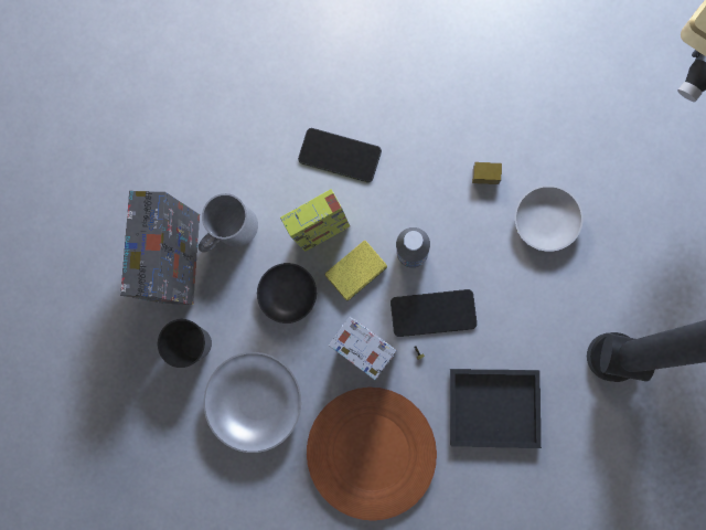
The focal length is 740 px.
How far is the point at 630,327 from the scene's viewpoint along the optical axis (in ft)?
4.24

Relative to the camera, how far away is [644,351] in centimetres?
103.7

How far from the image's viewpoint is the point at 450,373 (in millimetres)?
1282

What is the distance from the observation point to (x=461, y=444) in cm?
126.8

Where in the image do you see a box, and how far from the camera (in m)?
(316, 221), 1.168 m

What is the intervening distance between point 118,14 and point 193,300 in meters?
0.58

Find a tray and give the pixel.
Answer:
(495, 407)

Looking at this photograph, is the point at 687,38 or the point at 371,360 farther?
the point at 371,360

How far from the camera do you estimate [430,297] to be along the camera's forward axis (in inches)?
51.68

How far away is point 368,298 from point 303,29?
1.719ft

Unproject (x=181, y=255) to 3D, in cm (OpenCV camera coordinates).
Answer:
(-29.5, -1.6, 126.5)

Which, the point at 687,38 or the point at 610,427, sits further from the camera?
the point at 610,427

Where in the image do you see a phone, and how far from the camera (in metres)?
[434, 313], 1.309 metres

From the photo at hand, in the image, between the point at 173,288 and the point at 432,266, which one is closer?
the point at 173,288

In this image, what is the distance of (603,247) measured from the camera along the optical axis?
131.0 cm

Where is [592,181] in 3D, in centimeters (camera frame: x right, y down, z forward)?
(42.7, -14.8, 132.4)

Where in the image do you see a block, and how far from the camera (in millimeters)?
(487, 172), 1304 millimeters

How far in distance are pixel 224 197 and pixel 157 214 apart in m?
0.15

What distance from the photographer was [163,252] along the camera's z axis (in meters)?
1.17

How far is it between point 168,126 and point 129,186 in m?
0.13

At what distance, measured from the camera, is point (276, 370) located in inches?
51.59
